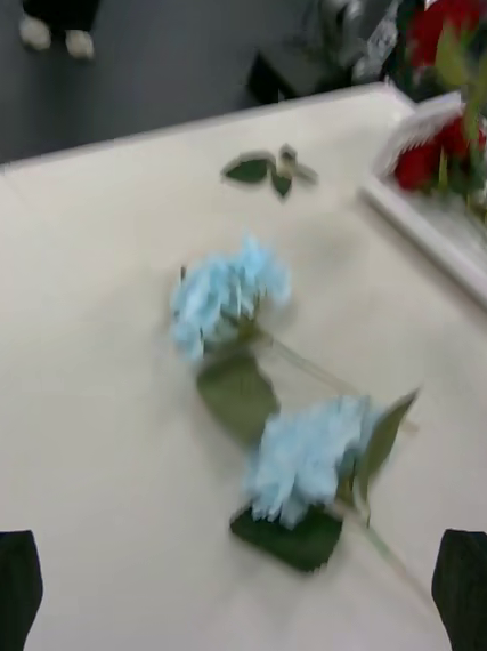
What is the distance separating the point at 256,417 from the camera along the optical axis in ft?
1.439

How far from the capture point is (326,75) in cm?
227.0

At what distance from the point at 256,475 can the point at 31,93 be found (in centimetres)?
189.5

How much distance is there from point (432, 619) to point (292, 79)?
7.397 ft

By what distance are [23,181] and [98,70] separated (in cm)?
179.4

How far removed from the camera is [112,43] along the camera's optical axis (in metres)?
2.109

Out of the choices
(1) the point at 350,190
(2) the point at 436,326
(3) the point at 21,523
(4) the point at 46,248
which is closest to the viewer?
(3) the point at 21,523

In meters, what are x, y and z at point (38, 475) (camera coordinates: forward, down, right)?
(0.352, 0.119, -0.163)

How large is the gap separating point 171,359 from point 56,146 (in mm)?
1504

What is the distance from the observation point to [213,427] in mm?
425

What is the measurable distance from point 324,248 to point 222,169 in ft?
0.606

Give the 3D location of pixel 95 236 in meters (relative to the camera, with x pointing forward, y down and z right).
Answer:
(0.497, -0.099, -0.166)

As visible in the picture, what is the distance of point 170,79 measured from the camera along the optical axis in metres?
2.114

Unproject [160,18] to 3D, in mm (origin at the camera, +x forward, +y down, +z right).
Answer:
(2392, -1669, -452)

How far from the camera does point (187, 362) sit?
45.3 cm

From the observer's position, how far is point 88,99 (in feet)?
5.995

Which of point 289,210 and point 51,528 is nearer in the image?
point 51,528

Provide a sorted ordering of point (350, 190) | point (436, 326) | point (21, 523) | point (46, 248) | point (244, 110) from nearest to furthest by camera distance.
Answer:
1. point (21, 523)
2. point (46, 248)
3. point (436, 326)
4. point (350, 190)
5. point (244, 110)

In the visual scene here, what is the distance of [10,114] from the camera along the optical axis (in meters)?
1.635

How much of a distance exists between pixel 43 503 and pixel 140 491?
0.245ft

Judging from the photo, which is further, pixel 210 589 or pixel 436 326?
pixel 436 326

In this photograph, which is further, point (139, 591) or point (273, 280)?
point (273, 280)

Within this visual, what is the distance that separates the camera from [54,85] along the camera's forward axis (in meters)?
1.807
